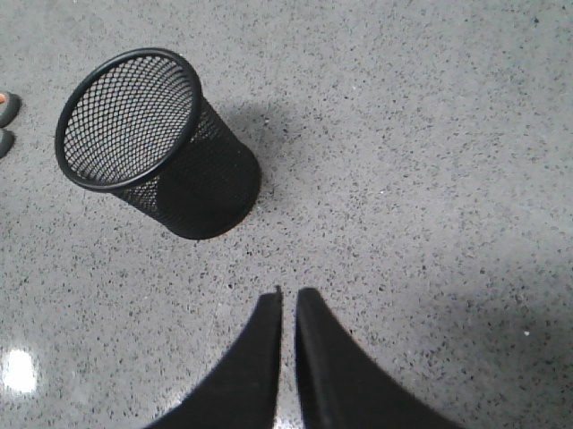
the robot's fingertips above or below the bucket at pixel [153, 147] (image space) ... below
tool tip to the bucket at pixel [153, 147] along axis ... 8 inches
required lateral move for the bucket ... left
